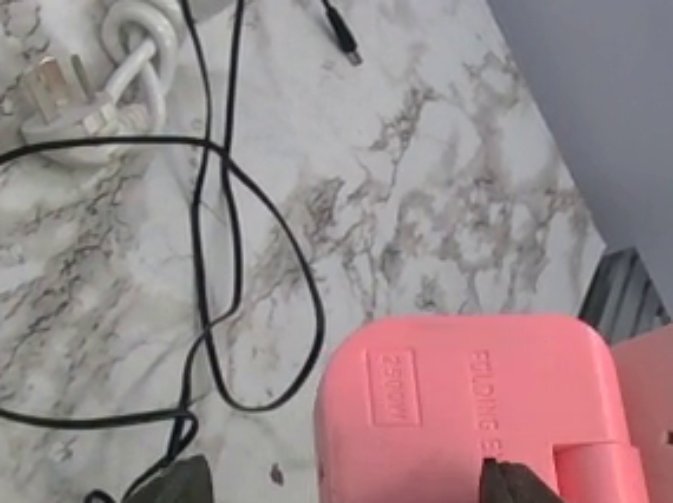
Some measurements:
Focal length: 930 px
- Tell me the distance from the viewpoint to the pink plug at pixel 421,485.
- 15.3 cm
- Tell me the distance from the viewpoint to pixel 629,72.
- 72.6 cm
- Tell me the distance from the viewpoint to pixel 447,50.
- 64.2 cm
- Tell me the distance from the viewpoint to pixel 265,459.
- 38.4 cm
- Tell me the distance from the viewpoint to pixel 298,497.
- 39.2 cm
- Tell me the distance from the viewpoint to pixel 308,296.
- 44.2 cm
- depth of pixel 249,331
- 40.1 cm
